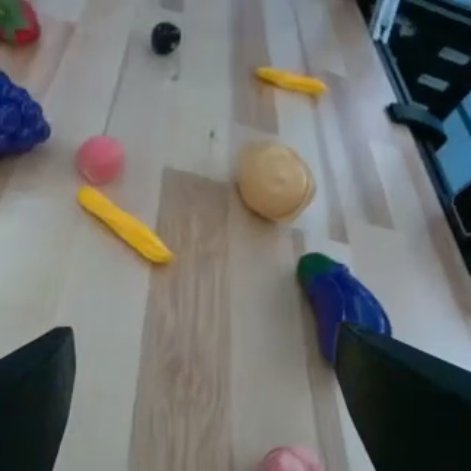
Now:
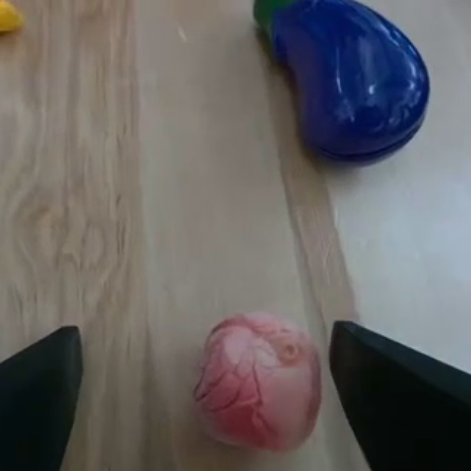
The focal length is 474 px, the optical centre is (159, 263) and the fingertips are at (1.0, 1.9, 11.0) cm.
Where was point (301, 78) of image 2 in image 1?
[323, 315]
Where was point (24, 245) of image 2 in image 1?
[168, 386]
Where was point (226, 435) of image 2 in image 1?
out of view
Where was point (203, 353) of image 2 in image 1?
[264, 463]
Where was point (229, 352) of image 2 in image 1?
[282, 464]
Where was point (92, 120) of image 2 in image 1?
[205, 319]
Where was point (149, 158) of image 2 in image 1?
[235, 346]
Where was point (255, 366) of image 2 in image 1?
out of view
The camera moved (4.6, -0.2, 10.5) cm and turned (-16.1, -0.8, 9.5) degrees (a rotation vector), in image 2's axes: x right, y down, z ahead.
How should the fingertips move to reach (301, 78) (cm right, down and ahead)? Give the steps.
Same point in image 1: (323, 315)
Lens distortion: small
Without the rotation = (323, 315) rotated by (16.1, 0.8, -9.5) degrees = (329, 152)
Parallax in y = 152 - 78 = 74 px
Pixels from centre = 152 - 263 = -111 px
Depth = (focal length · move down - pixels from centre · move ahead) / parallax = (474 · (-0.2) - (-111) · 10.5) / 74 = (-94.8 - (-1165.5)) / 74 = 1070.7 / 74 = 14.5 cm
Right of the camera = (x - centre x) · depth / focal length = (301 - 159) · 14.5 / 474 = 4.3 cm
Down from the camera = (y - centre y) · depth / focal length = (78 - 263) · 14.5 / 474 = -5.7 cm
From the fingertips = (right, down, depth) - fingertips = (4.3, -5.7, 14.5) - (1.0, 1.9, 11.0) = (3.3, -7.6, 3.5) cm
Between the fingers? no
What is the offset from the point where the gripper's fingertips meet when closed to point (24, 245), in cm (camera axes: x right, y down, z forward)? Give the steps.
Same point in image 1: (168, 386)
Lens distortion: small
Without the rotation = (168, 386) rotated by (16.1, 0.8, -9.5) degrees = (183, 247)
Parallax in x = 183 - 24 = 159 px
Pixels from centre = 183 - 159 = 24 px
Depth = (focal length · move right - pixels from centre · move ahead) / parallax = (474 · 4.6 - 24 · 10.5) / 159 = (2180.4 - 252) / 159 = 1928.4 / 159 = 12.1 cm
Right of the camera = (x - centre x) · depth / focal length = (24 - 159) · 12.1 / 474 = -3.4 cm
Down from the camera = (y - centre y) · depth / focal length = (245 - 263) · 12.1 / 474 = -0.5 cm
From the fingertips = (right, down, depth) - fingertips = (-3.4, -0.5, 12.1) - (1.0, 1.9, 11.0) = (-4.4, -2.4, 1.1) cm
Between the fingers? no
